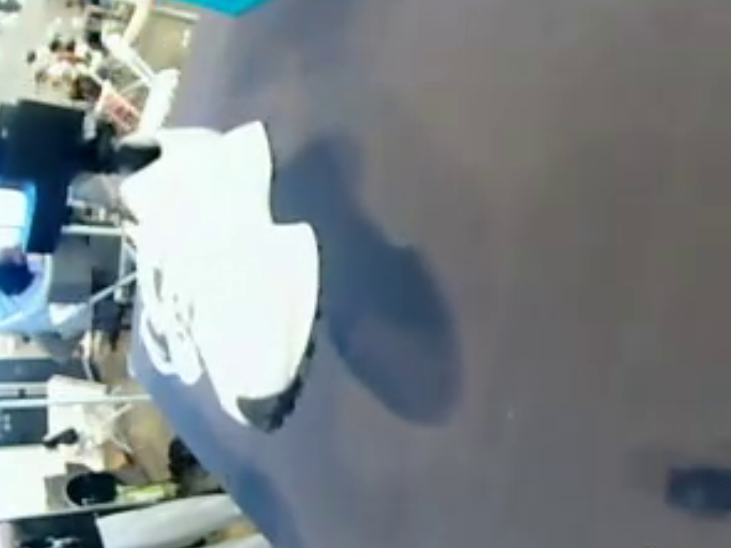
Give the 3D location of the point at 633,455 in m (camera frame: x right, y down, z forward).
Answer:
(0.138, 0.091, 0.233)

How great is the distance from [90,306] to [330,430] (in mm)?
2760

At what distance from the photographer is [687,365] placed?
0.714ft

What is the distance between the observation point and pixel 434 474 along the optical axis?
337 mm

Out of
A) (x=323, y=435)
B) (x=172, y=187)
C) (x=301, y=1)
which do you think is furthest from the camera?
(x=301, y=1)

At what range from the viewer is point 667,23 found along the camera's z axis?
242 mm

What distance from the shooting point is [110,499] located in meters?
3.109

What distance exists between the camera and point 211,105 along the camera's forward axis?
2.472ft

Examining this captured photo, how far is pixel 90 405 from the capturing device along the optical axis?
3.842 meters

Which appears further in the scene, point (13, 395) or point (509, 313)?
point (13, 395)

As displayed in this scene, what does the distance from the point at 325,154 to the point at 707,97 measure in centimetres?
33.6

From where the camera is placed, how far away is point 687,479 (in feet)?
0.679

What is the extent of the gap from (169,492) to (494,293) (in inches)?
117.49

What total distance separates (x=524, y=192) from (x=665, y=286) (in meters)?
0.108

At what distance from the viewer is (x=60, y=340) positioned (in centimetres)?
408.6

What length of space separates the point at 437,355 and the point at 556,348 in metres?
0.092

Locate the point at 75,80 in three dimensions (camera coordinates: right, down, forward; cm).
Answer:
(-306.2, -213.9, 460.4)

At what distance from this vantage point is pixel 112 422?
3856 mm

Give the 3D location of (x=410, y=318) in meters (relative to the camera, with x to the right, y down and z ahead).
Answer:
(0.032, 0.032, 0.372)

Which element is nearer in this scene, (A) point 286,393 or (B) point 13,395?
(A) point 286,393

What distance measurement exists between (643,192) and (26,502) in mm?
4593

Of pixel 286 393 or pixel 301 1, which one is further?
pixel 301 1

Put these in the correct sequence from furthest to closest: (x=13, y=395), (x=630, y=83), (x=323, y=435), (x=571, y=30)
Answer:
(x=13, y=395) > (x=323, y=435) > (x=571, y=30) > (x=630, y=83)
